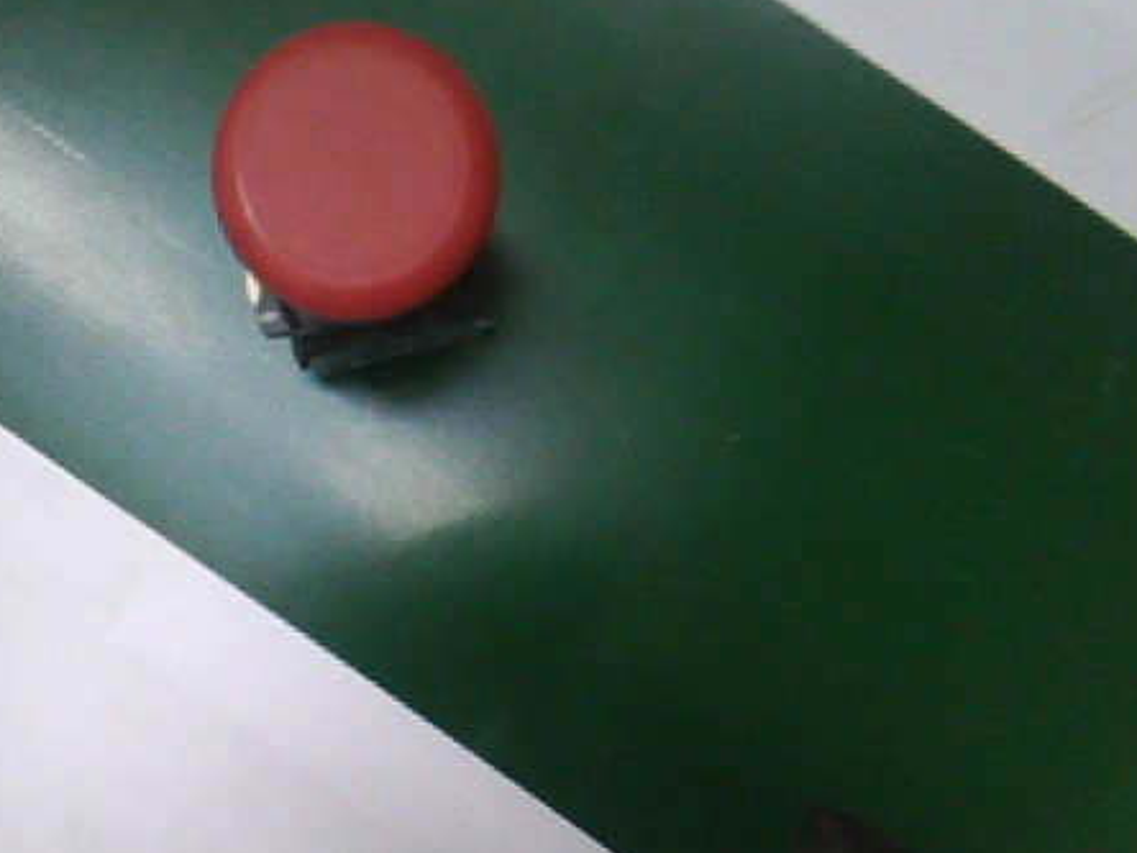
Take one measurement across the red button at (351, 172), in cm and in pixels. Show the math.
True span ~ 3.3 cm
Edge pixels: (213, 172), (498, 172)
Span in the image = 498 - 213 = 285 px
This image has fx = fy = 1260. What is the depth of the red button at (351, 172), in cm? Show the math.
Distance = focal length * true span / span in the image = 1260 * 3.3 / 285 = 14.6 cm
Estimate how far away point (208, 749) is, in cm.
31.3
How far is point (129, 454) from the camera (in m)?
0.243
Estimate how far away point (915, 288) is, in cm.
23.4
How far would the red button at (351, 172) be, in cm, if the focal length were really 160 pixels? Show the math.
Distance = focal length * true span / span in the image = 160 * 3.3 / 285 = 1.9 cm
